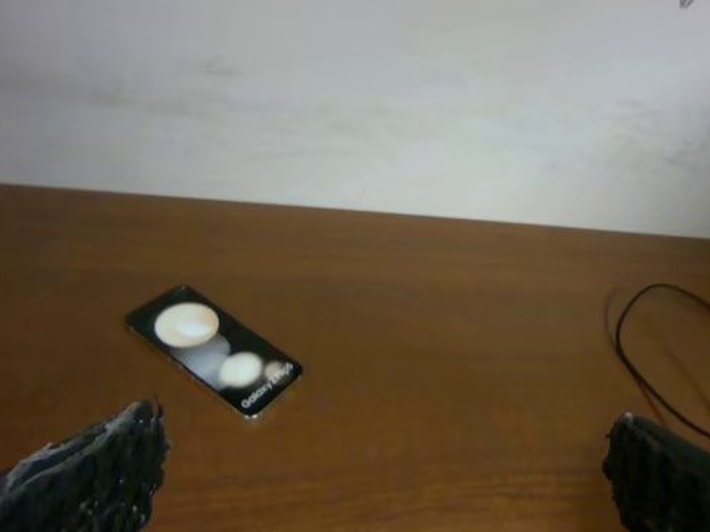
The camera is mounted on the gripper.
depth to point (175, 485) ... 36cm
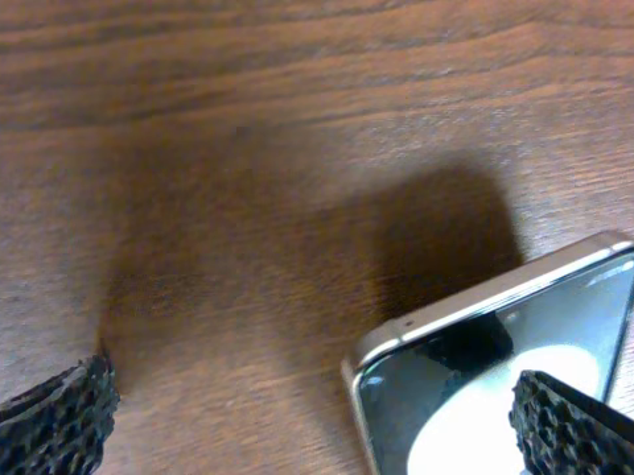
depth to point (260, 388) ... 11cm
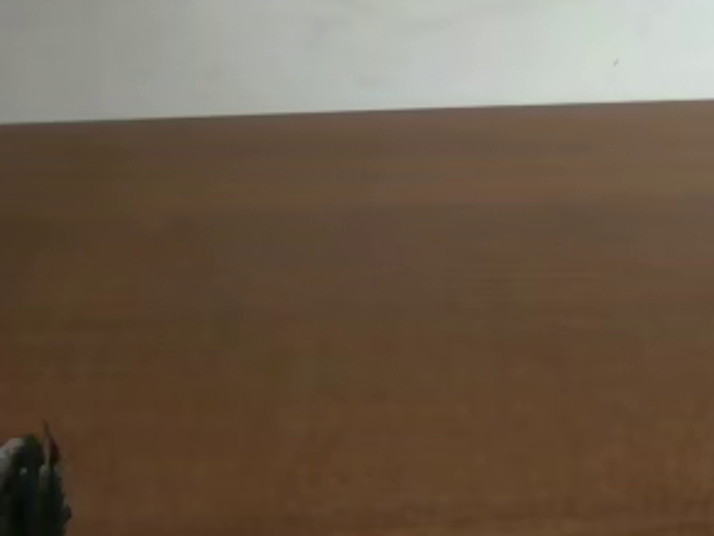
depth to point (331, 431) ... 34cm
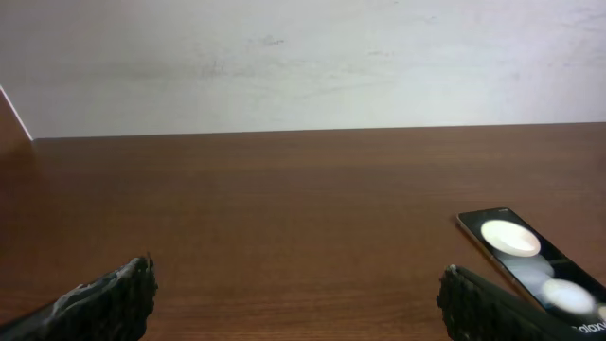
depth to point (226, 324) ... 26cm
